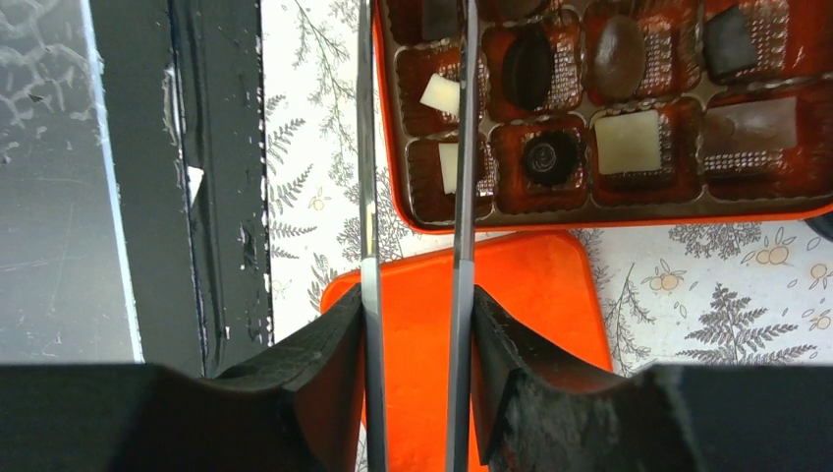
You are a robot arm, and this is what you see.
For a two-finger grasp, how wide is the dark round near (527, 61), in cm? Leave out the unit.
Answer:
2.4
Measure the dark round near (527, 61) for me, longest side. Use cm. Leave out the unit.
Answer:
3.6
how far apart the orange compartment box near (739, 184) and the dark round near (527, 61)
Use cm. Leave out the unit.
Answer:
10.6
